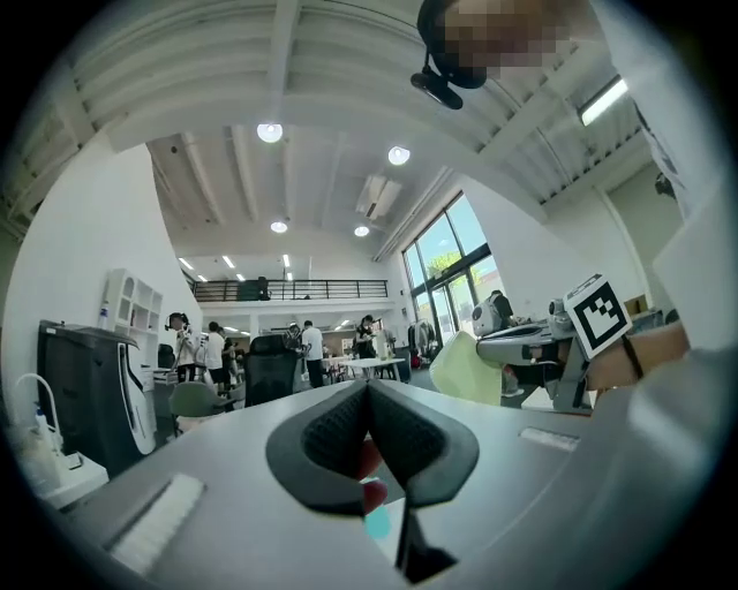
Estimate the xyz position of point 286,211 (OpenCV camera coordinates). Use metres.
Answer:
(-2.853, -2.896, 5.459)

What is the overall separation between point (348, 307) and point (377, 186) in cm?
410.9

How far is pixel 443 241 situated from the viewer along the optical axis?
15.848 ft

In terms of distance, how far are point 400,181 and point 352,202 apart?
5.859 ft

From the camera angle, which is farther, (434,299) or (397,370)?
(434,299)

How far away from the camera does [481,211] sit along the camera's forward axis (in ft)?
10.61

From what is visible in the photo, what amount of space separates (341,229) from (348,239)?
0.48 m

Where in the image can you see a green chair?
(464, 369)

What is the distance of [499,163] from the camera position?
4.330 ft

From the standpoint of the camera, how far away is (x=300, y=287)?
20.174 feet

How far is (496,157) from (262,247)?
6945 mm

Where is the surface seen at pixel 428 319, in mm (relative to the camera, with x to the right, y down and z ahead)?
(2010, 874, 5534)

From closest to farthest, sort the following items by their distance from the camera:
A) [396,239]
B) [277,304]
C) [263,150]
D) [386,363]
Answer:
[386,363] → [263,150] → [277,304] → [396,239]

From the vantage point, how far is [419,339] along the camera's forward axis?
523.1 centimetres

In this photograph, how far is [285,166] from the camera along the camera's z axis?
3.86 metres

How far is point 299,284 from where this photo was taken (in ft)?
20.21

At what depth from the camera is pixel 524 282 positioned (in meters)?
2.55

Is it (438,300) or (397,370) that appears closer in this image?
(397,370)
